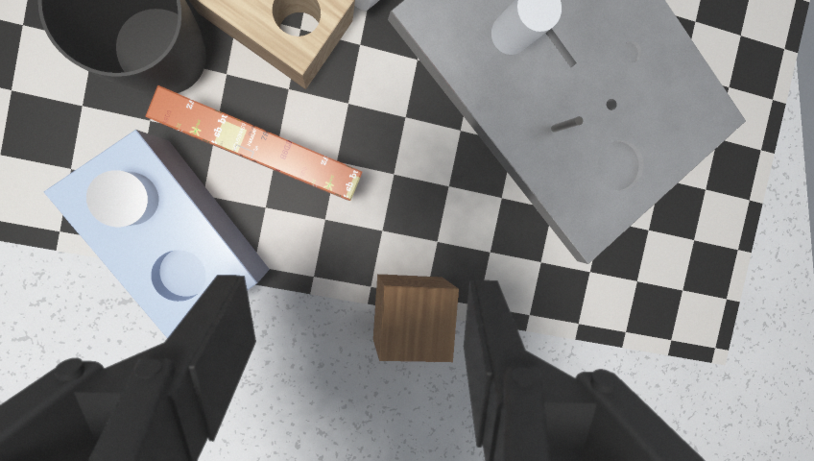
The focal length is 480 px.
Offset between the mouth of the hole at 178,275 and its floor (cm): 1.2
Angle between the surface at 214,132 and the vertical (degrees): 90
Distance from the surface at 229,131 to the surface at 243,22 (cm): 6.4
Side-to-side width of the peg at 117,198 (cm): 2.6
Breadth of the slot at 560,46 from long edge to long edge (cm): 0.5
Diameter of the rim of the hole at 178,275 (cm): 2.6
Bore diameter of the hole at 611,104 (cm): 0.7
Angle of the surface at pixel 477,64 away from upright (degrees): 90
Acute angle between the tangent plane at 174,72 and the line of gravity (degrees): 3
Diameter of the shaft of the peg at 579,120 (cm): 0.5
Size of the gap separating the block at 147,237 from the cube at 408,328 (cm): 6.7
